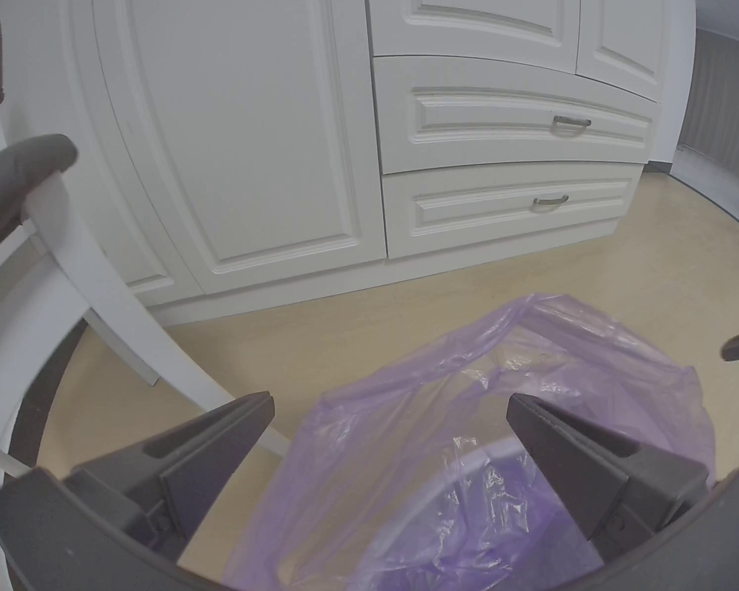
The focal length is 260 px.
1. What's the camera depth reading for the spot at pixel (364, 220), in millimeters? Digits only.
454
2. Is the spot at pixel (415, 422) less than 800 millimetres away from where the picture was taken? (Y/N)
Y
3. I need the actual distance from the spot at pixel (215, 236) to the spot at pixel (209, 66), not the on-screen one. Answer in millimeters. Digits only.
280
4. For this image, is the camera closer to the spot at pixel (534, 190) or not, when compared with the spot at pixel (305, 47)? (Y/N)
N
5. Find the distance between the spot at pixel (215, 236) and the camera. Answer in millimeters. Digits only.
420
